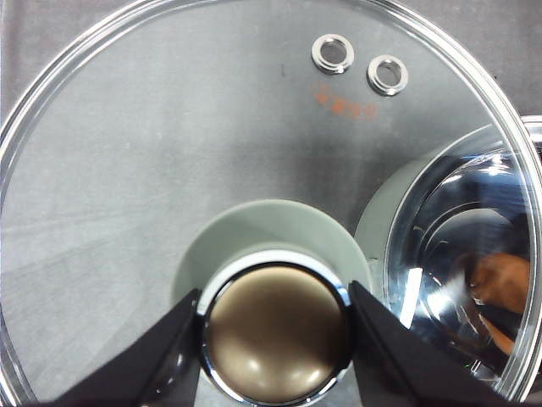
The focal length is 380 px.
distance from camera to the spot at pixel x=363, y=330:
8.7 cm
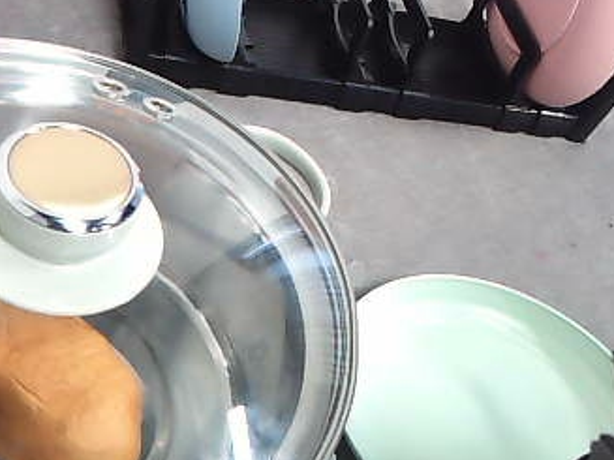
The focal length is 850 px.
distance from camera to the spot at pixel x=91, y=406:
32.7 cm
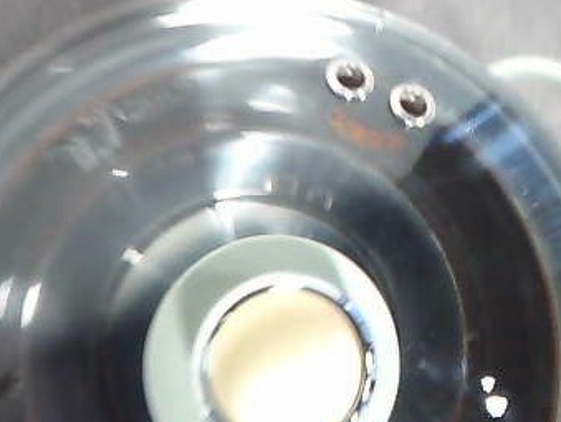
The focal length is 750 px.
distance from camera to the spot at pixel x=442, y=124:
26.1 cm
